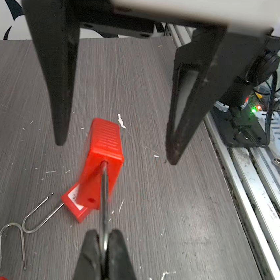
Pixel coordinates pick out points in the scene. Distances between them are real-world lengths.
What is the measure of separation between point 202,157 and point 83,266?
0.34 m

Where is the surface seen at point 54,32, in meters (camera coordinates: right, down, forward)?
(-0.039, -0.047, 0.094)

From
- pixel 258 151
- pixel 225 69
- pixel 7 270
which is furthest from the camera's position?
pixel 258 151

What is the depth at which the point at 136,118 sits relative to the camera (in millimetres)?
422

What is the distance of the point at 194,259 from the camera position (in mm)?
303

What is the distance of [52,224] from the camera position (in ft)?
0.97

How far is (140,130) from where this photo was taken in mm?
408

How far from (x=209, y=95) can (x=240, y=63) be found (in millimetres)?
19

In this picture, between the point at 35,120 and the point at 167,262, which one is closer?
the point at 167,262

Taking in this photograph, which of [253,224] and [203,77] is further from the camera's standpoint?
[253,224]

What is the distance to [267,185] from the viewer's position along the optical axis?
0.38 meters

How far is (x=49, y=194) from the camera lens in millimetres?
318

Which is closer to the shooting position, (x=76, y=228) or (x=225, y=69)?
(x=225, y=69)

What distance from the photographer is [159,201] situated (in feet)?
1.11

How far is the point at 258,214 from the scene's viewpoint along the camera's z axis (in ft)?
1.15

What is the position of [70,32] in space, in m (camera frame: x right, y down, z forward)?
(-0.036, -0.052, 0.106)

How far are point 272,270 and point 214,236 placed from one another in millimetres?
65

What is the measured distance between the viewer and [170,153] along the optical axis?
0.468 feet

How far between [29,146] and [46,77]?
0.969 ft

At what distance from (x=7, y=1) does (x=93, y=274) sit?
682mm

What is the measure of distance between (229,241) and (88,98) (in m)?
0.32

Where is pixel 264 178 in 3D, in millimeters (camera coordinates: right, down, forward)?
(183, 51, 383)

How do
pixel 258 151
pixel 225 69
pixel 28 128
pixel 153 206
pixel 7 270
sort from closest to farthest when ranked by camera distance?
pixel 225 69
pixel 7 270
pixel 153 206
pixel 28 128
pixel 258 151
